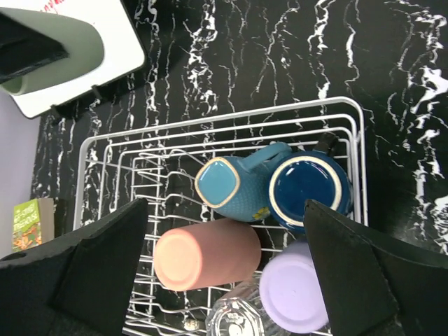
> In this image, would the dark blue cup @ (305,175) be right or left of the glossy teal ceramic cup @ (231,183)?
Right
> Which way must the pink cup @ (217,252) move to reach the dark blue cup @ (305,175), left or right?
Right
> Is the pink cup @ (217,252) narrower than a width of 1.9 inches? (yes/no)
No
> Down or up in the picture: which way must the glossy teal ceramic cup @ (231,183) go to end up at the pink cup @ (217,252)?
Down
